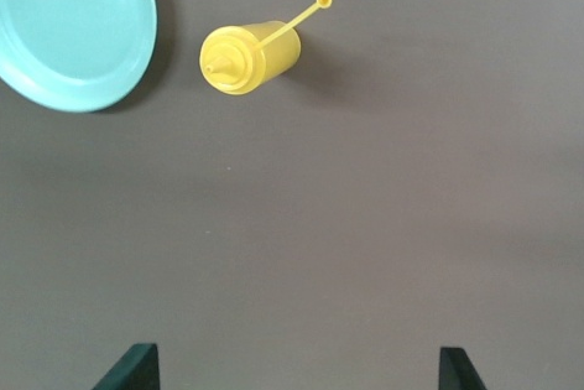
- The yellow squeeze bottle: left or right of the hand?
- left
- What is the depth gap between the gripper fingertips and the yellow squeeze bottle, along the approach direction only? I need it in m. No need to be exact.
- 0.18 m
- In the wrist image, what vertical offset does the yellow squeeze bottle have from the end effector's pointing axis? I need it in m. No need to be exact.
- up by 0.13 m
